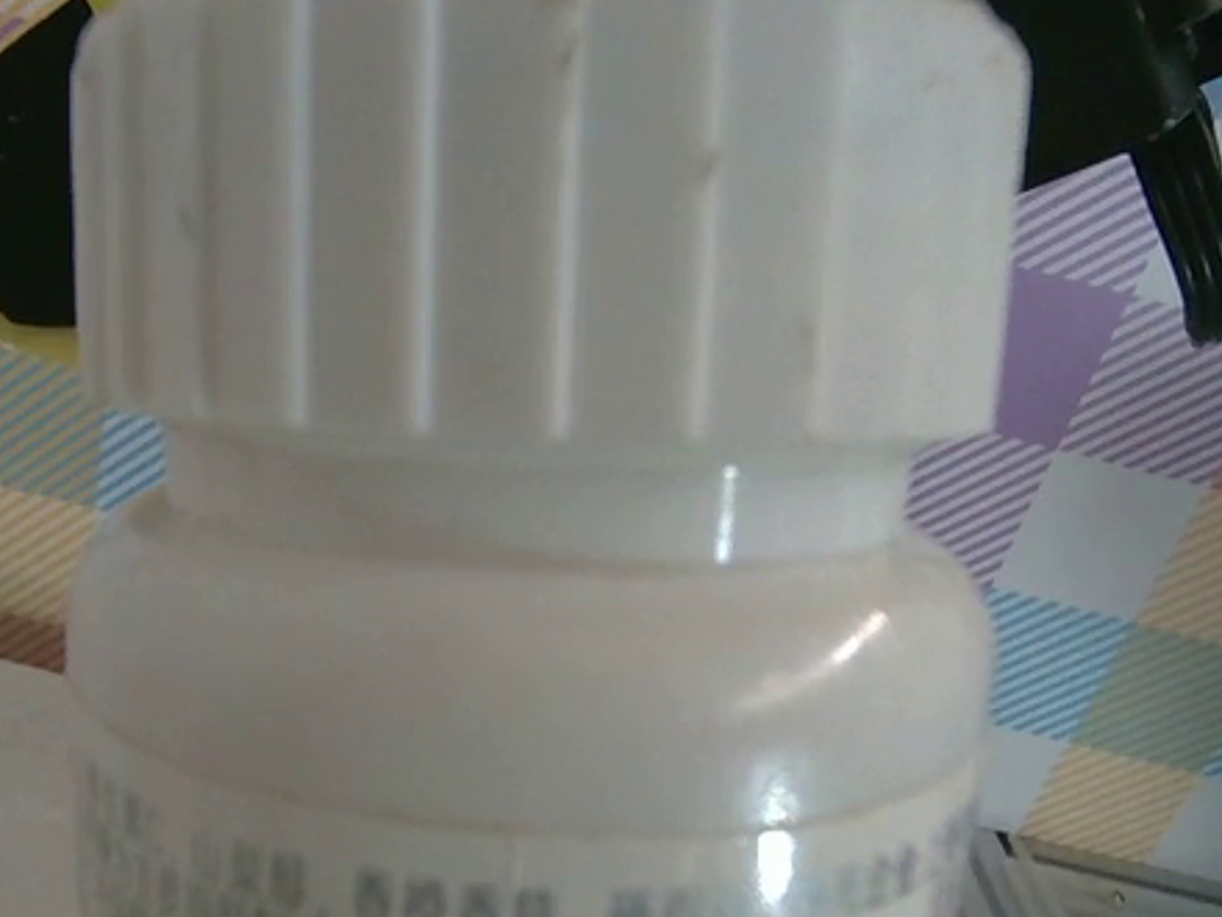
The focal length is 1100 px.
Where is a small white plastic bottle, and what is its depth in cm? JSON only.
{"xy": [542, 270], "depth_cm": 4.4}
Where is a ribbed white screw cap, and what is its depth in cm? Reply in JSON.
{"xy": [631, 193], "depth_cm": 4.4}
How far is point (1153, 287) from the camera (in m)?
0.548
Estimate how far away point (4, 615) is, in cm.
69.8
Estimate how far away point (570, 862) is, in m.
0.046
